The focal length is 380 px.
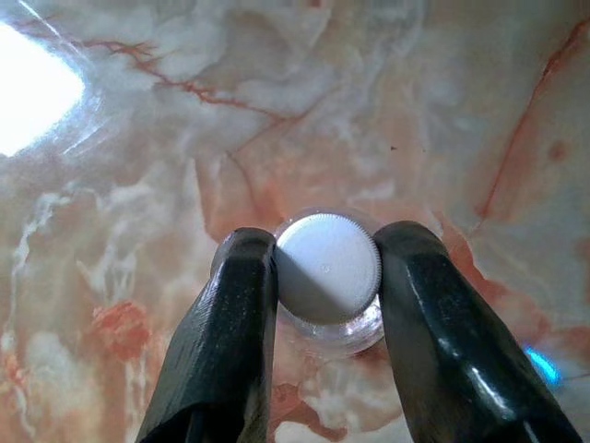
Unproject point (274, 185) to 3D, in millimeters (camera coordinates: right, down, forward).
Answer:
(-14, -21, 234)

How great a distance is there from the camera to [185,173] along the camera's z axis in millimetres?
245

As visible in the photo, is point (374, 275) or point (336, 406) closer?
point (374, 275)

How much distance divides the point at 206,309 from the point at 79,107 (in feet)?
0.866

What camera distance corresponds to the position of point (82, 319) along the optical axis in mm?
237

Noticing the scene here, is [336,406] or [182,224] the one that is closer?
[336,406]

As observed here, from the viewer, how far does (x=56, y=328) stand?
9.41 inches

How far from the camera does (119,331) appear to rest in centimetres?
23.2

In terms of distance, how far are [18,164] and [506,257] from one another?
0.325m

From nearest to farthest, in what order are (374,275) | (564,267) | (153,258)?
1. (374,275)
2. (564,267)
3. (153,258)

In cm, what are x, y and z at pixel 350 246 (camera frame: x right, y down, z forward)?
(1.3, 0.7, 9.2)

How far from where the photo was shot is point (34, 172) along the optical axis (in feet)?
0.863

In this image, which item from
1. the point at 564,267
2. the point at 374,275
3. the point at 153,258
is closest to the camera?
the point at 374,275

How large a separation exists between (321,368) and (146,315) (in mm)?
111

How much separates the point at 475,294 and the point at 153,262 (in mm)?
209

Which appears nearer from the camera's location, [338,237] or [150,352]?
[338,237]

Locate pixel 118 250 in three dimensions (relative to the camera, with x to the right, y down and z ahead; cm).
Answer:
(-11.5, 2.0, 24.2)

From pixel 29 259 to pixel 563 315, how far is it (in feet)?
1.069

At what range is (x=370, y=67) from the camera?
0.239 meters

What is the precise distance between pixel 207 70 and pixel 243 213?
10.4 centimetres

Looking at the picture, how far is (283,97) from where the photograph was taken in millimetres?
244

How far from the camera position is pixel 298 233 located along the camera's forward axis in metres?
0.094

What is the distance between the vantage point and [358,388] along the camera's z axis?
20.5cm
